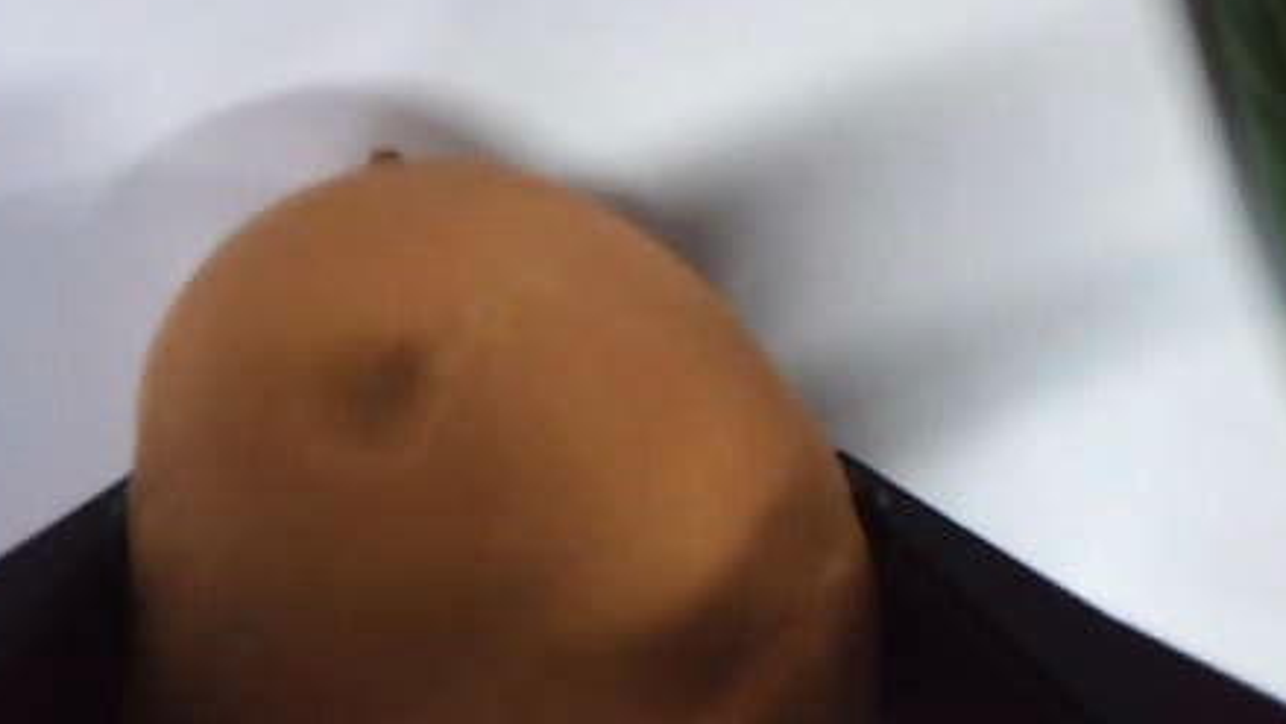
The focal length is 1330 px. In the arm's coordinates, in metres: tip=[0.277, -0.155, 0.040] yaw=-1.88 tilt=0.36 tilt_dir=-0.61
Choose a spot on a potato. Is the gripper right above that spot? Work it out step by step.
Potato: at (490, 558)
Where the gripper would land: (495, 505)
Error right in the picture ≈ -0.005 m
Error up in the picture ≈ 0.006 m (measured parallel to the ground, though from here the point appears below the landing spot)
Picture right, in the arm's axes = (cos(yaw), sin(yaw)) = (cos(-1.88), sin(-1.88)) = (-0.304, -0.953)
Picture up, in the arm's axes = (-sin(yaw), cos(yaw)) = (0.953, -0.304)
Move = error right × picture right + error up × picture up = -0.005 × (-0.304, -0.953) + 0.006 × (0.953, -0.304) = (0.007, 0.003) m
Target = tip + move = (0.277, -0.155) + (0.007, 0.003) = (0.284, -0.152) m
Length of the move = √(0.007² + 0.003²) = 0.008 m
Lined up (within 0.02 m)? 0.008 < 0.02, so yes
